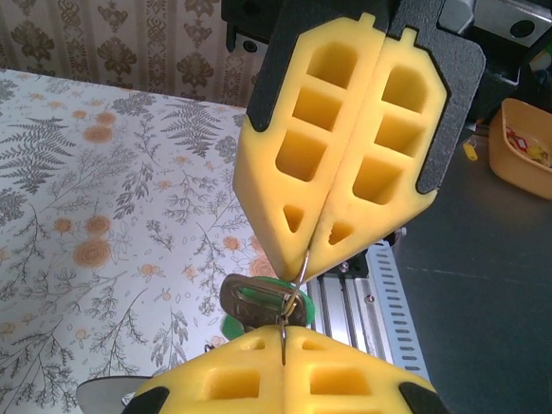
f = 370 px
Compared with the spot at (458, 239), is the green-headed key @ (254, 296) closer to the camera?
Yes.
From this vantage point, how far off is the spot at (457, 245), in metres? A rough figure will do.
0.56 metres.
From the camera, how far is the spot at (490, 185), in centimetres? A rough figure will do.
68 centimetres.
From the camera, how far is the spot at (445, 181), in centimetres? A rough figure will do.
66 centimetres.
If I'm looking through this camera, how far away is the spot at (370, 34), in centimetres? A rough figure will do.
9 centimetres.
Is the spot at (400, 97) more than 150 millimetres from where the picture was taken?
No.
